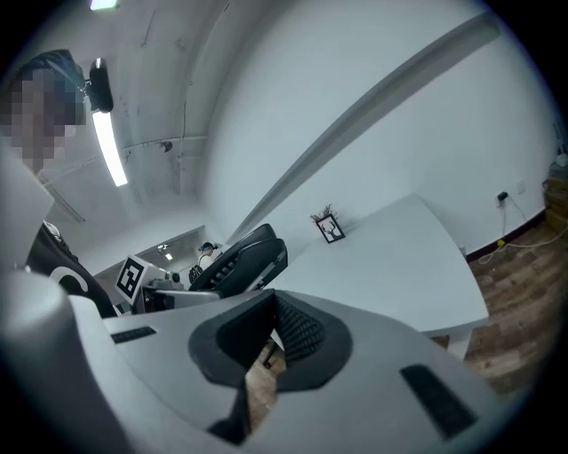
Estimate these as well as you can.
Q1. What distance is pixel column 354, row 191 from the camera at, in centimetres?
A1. roughly 98.3 centimetres

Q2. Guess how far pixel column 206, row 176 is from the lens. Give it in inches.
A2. roughly 87.5 inches

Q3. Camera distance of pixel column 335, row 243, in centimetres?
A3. roughly 90.8 centimetres

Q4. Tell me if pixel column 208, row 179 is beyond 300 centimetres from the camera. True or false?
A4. false

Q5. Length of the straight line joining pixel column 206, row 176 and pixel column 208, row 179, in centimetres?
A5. roughly 8.8 centimetres

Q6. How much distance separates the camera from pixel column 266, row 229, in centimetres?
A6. roughly 19.5 centimetres

